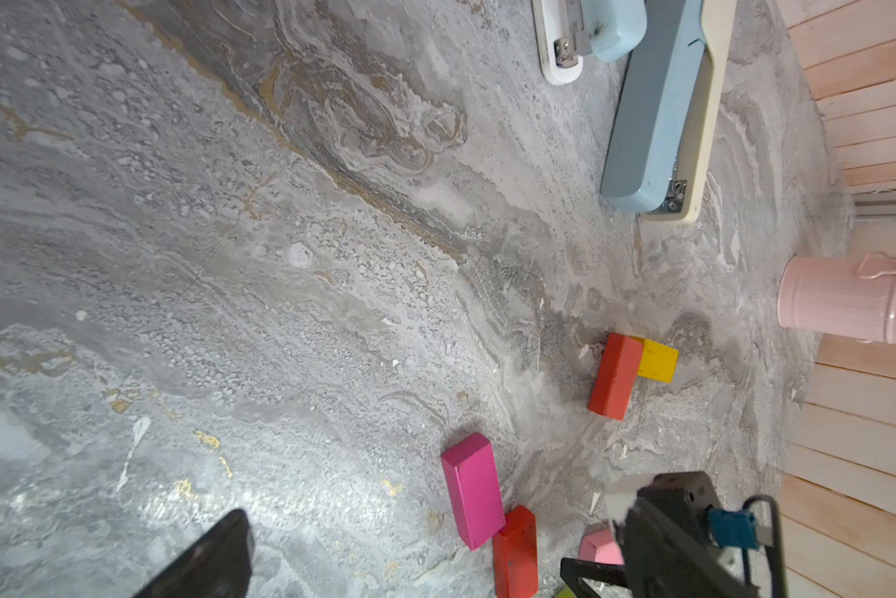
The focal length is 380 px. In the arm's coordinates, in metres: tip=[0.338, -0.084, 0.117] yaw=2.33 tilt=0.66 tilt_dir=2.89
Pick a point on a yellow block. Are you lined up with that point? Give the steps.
Yellow block: at (659, 361)
Spot straight below the gripper: (321, 394)
Error right in the image: about 0.268 m
Error up in the image: about -0.023 m (measured in the arm's xy plane; from this camera angle, the point appears above the landing spot)
Image right, in the arm's axes = (cos(yaw), sin(yaw)) = (cos(2.33), sin(2.33)) = (-0.688, 0.725)
Image up, in the arm's axes = (-sin(yaw), cos(yaw)) = (-0.725, -0.688)
Move = error right * image right + error up * image up = 0.268 * (-0.688, 0.725) + (-0.023) * (-0.725, -0.688) = (-0.168, 0.210) m
Goal = tip + move = (0.338, -0.084) + (-0.168, 0.210) = (0.170, 0.126) m
Length of the move = sqrt((-0.168)^2 + 0.210^2) = 0.269 m
Lined up (within 0.02 m)? 0.269 >= 0.02, so no
